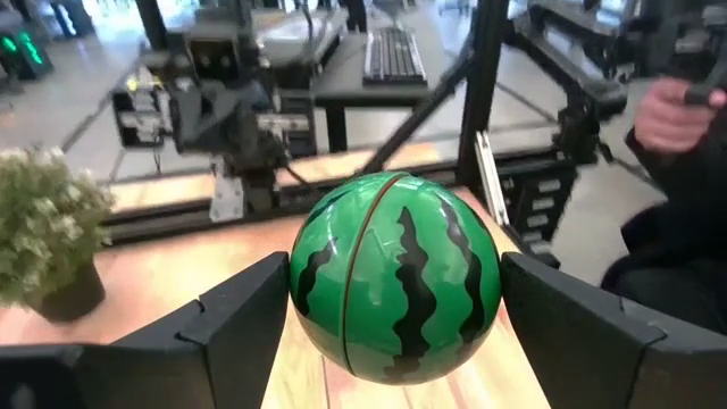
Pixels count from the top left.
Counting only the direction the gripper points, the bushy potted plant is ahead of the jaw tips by 23.1 centimetres.
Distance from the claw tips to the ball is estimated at 2.5 centimetres.
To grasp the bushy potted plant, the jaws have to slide left.
